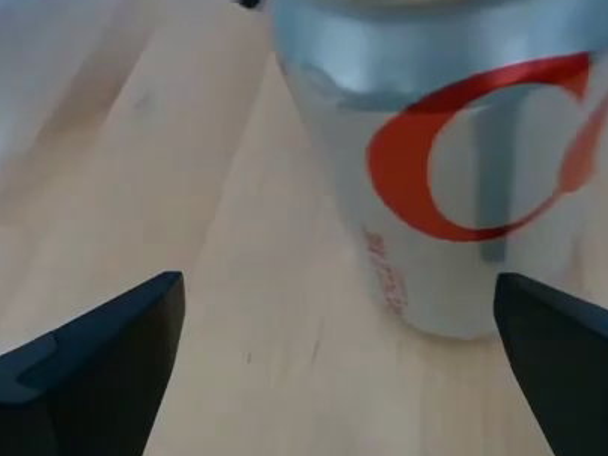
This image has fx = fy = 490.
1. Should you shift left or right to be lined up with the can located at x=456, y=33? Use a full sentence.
Aligning the TCP with the can located at x=456, y=33 requires a shift to the right.
